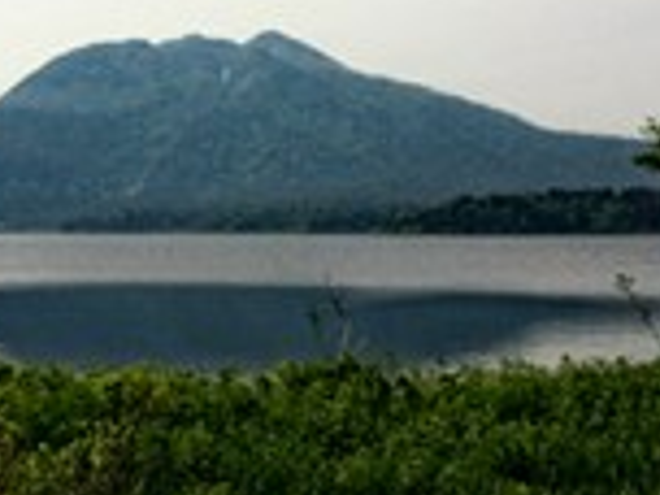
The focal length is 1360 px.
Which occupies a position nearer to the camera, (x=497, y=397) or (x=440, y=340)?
(x=497, y=397)

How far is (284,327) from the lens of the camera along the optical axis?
2675 inches

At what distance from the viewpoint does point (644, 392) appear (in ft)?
46.1

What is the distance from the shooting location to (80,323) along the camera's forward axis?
2791 inches

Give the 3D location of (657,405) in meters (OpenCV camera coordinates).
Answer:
(3.05, 1.49, 13.21)

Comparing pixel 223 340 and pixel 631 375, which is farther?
pixel 223 340

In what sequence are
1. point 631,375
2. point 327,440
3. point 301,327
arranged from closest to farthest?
point 327,440 → point 631,375 → point 301,327

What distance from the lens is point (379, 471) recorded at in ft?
33.4

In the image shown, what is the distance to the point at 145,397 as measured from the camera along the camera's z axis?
12033 millimetres

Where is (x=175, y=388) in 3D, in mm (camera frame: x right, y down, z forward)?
(-1522, 1380, 13217)

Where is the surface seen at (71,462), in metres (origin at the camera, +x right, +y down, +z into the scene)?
(-1.61, 1.34, 8.35)

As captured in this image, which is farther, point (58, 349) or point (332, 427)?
point (58, 349)

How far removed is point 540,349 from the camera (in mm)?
54597

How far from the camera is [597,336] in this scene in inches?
2413

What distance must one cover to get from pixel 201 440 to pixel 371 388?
3.23 m

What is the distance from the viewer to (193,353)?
182 ft

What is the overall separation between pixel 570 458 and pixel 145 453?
11.3ft

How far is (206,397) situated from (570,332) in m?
52.6

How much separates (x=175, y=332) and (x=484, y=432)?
55.1 meters

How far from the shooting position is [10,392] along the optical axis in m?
12.4

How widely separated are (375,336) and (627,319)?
51.3ft

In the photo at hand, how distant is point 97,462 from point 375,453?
328 centimetres

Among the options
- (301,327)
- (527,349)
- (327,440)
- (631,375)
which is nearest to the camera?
(327,440)
